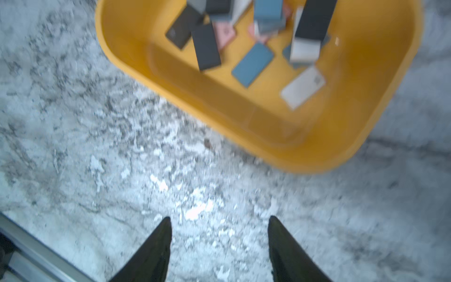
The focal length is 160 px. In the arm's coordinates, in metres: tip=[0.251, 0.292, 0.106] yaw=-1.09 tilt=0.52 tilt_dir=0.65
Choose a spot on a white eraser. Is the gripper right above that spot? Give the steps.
White eraser: at (309, 82)
Spot straight below the gripper: (228, 186)
Offset right in the picture: about 0.088 m
Offset up in the picture: about 0.110 m
Picture right, in the arm's axes = (cos(yaw), sin(yaw)) = (cos(-1.09), sin(-1.09)) = (0.462, -0.887)
Picture up, in the arm's axes = (-sin(yaw), cos(yaw)) = (0.887, 0.462)
Move = offset right * picture right + offset up * picture up = 0.088 * (0.462, -0.887) + 0.110 * (0.887, 0.462) = (0.138, -0.027) m
Target = tip + move = (0.251, 0.292) + (0.138, -0.027) = (0.389, 0.265) m
Length of the move = sqrt(0.138^2 + (-0.027)^2) = 0.141 m
Lined up (within 0.02 m)? 0.141 >= 0.02, so no
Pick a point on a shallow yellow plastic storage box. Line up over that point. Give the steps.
Shallow yellow plastic storage box: at (307, 139)
Spot straight below the gripper: (228, 186)
Offset right in the picture: about 0.087 m
Offset up in the picture: about 0.053 m
Picture right, in the arm's axes = (cos(yaw), sin(yaw)) = (cos(-1.09), sin(-1.09)) = (0.462, -0.887)
Picture up, in the arm's axes = (-sin(yaw), cos(yaw)) = (0.887, 0.462)
Move = offset right * picture right + offset up * picture up = 0.087 * (0.462, -0.887) + 0.053 * (0.887, 0.462) = (0.087, -0.053) m
Target = tip + move = (0.251, 0.292) + (0.087, -0.053) = (0.338, 0.239) m
Length of the move = sqrt(0.087^2 + (-0.053)^2) = 0.102 m
Lined up before moving (within 0.02 m)? 0.102 >= 0.02, so no
